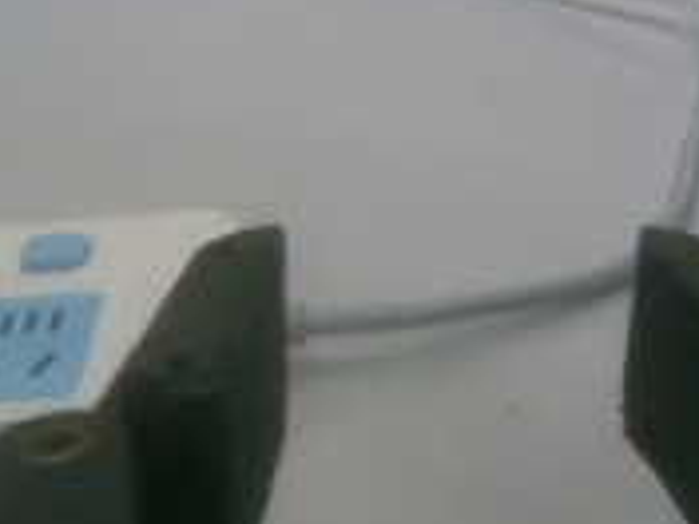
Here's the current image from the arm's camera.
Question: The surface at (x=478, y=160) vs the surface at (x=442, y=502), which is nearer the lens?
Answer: the surface at (x=442, y=502)

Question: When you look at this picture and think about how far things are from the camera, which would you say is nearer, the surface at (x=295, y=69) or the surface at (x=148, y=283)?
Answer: the surface at (x=148, y=283)

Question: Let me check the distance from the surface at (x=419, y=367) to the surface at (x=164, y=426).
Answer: 172 mm

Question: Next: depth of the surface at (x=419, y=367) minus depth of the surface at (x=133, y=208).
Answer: -61 mm

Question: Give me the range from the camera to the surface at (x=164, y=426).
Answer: 72 mm

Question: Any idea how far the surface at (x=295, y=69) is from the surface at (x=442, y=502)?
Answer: 206 mm

